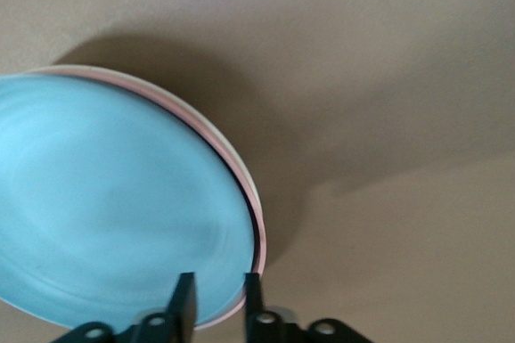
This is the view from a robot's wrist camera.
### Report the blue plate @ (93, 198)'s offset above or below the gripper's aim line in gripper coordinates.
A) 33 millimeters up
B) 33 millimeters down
A)

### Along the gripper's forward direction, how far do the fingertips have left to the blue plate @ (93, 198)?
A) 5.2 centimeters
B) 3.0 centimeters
A)

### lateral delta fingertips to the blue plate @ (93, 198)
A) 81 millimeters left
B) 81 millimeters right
A)

